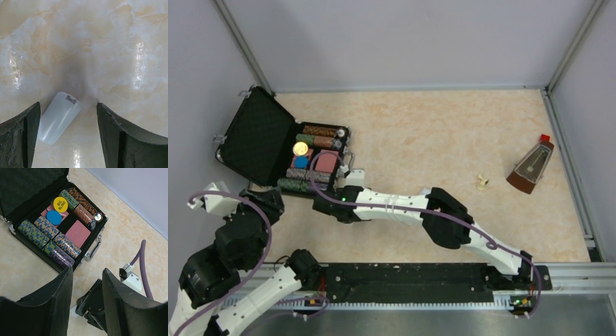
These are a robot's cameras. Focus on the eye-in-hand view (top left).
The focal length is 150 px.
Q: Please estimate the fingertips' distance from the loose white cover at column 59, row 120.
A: 0.7 in.
